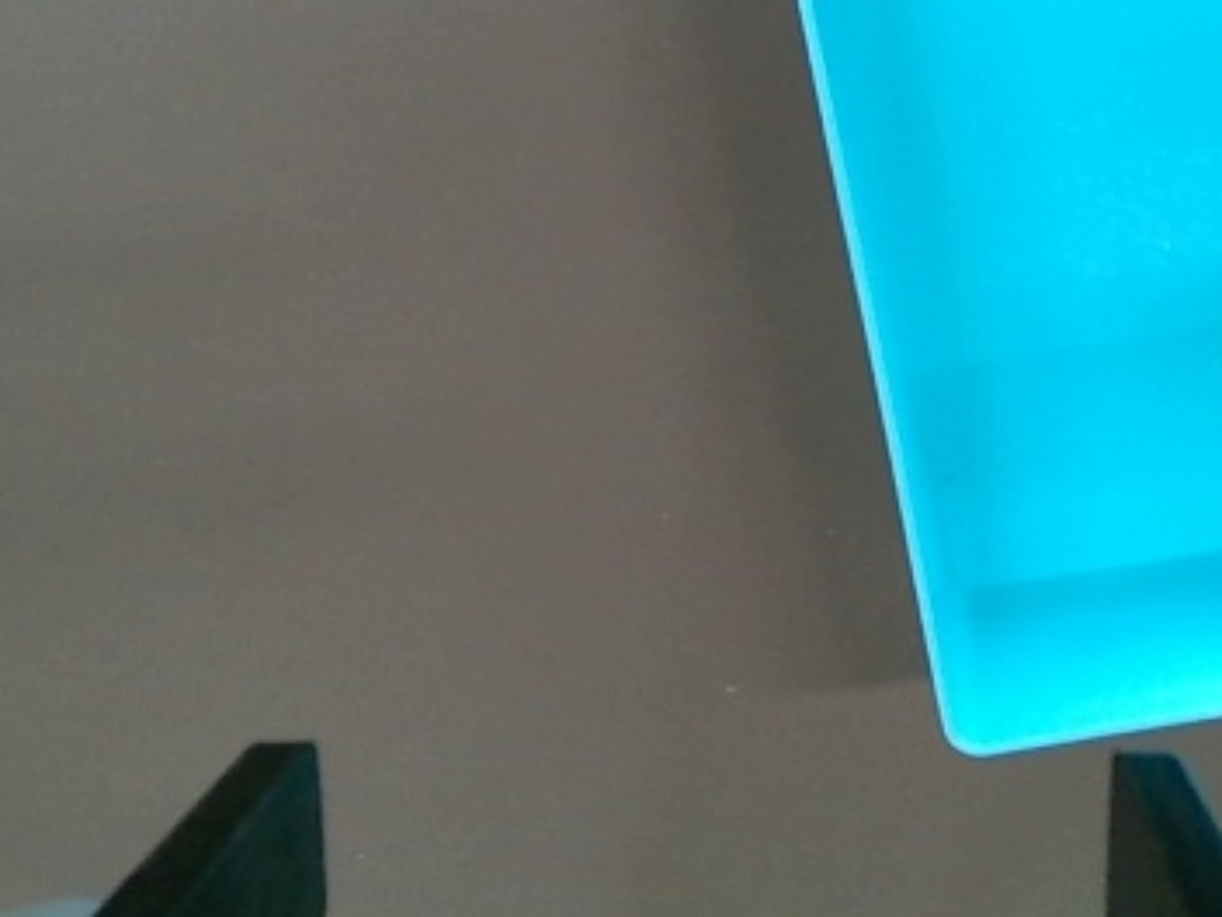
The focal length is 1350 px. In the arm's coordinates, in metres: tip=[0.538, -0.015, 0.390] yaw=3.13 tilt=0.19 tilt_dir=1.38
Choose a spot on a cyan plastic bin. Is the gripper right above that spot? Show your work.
Cyan plastic bin: at (1206, 112)
Spot straight below the gripper: (811, 146)
Offset right in the image ≈ 0.156 m
Offset up in the image ≈ 0.013 m
Image right, in the arm's axes = (cos(yaw), sin(yaw)) = (cos(3.13), sin(3.13)) = (-1.000, 0.012)
Image up, in the arm's axes = (-sin(yaw), cos(yaw)) = (-0.012, -1.000)
Move = offset right × image right + offset up × image up = 0.156 × (-1.000, 0.012) + 0.013 × (-0.012, -1.000) = (-0.156, -0.011) m
New position = tip + move = (0.538, -0.015) + (-0.156, -0.011) = (0.382, -0.026) m
Length of the move = √((-0.156)² + (-0.011)²) = 0.156 m
Lined up (within 0.02 m)? 0.156 ≥ 0.02, so no
